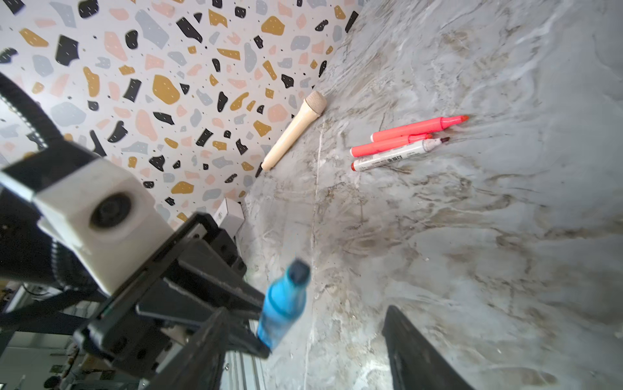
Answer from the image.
**Question:** Please state the horizontal and vertical adjustment that aligns the gripper's axis with the cap seen at [299, 268]. Use a full sentence.
**Answer:** Lining up the fingers on the cap seen at [299, 268] means moving them 0.003 metres to the left and 0.041 metres up.

**Question:** If I'm looking through this camera, how far away is the cap seen at [299, 268]? Use a full sentence.
**Answer:** The camera is separated from the cap seen at [299, 268] by 0.064 metres.

